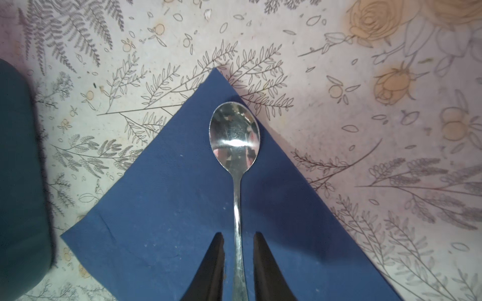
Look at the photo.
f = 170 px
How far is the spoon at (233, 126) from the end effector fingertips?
2.6 inches.
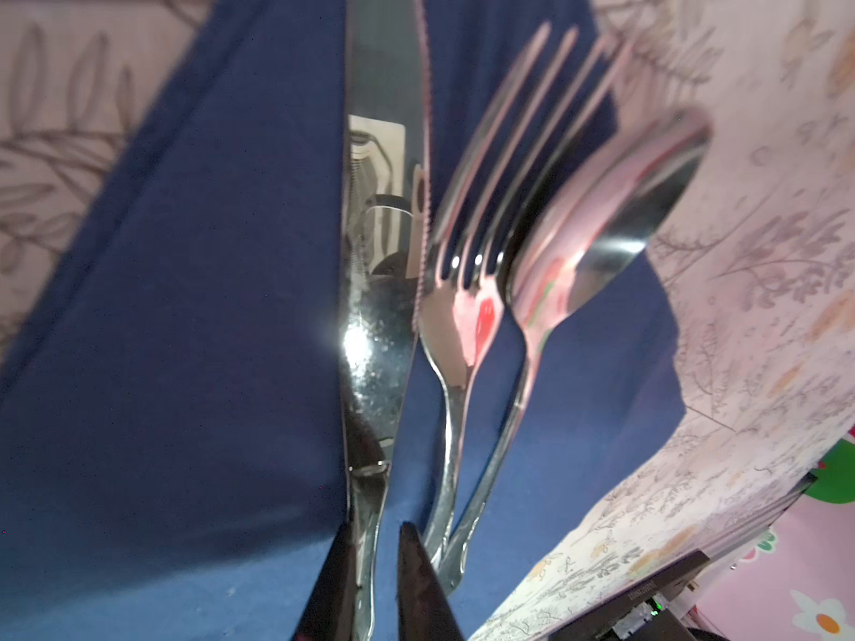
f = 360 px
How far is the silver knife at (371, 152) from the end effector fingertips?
3.4 inches.
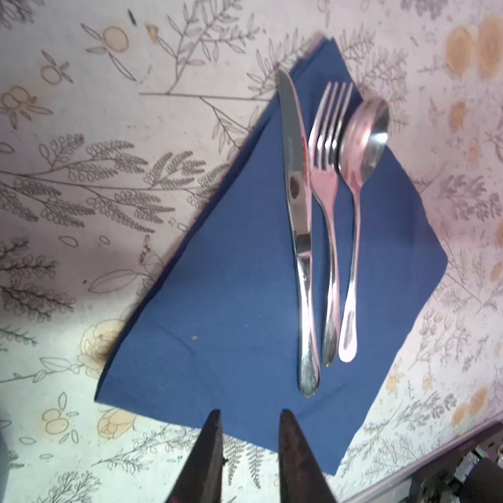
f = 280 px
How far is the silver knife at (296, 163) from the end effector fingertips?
4.8 inches.
